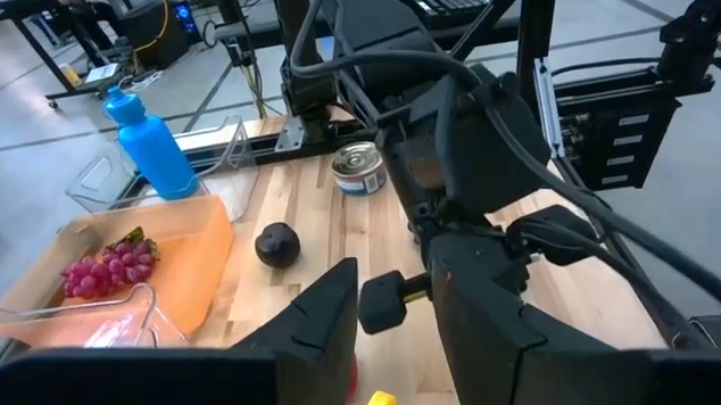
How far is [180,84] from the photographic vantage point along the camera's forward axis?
12.581ft

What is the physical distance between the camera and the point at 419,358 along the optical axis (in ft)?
1.196

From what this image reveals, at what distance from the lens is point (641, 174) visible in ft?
2.222

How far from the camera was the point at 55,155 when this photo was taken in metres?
3.050

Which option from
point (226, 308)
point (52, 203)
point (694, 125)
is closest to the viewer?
point (226, 308)

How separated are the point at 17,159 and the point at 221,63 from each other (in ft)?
6.718

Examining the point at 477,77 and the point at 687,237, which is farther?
the point at 687,237

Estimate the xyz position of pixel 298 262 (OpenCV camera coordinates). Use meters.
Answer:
(-0.083, 0.080, 0.495)

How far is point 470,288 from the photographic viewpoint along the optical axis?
8.3cm

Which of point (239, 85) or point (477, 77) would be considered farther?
point (239, 85)

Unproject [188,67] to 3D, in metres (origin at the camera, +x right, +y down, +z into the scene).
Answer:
(-1.969, -1.539, 4.207)

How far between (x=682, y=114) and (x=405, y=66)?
2265 mm

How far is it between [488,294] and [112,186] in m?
0.727

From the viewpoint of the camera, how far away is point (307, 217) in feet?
1.828

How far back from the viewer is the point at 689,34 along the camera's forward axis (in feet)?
1.755

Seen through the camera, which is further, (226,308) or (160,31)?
(160,31)

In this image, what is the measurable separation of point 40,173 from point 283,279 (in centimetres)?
337.5

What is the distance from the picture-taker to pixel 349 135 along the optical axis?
672mm

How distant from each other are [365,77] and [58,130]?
431.7 centimetres

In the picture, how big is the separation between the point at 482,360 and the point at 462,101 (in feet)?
0.505

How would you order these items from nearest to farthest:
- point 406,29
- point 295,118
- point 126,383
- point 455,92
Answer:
1. point 126,383
2. point 455,92
3. point 406,29
4. point 295,118

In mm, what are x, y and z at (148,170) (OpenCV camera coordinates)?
(-346, -53, 601)

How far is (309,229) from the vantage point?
0.539m
